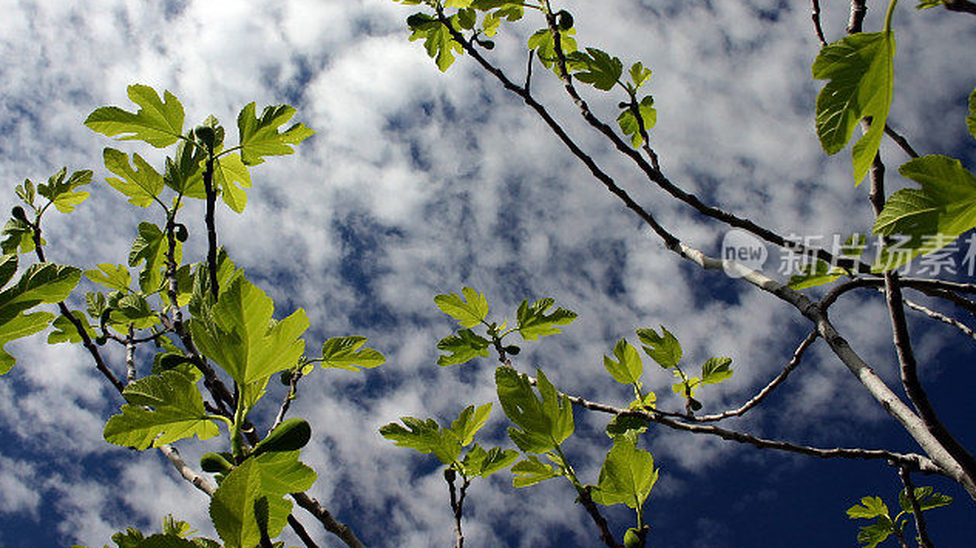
Looking through the camera, the lobed leaf seen at column 854, row 94 is about 42.3 centimeters away.
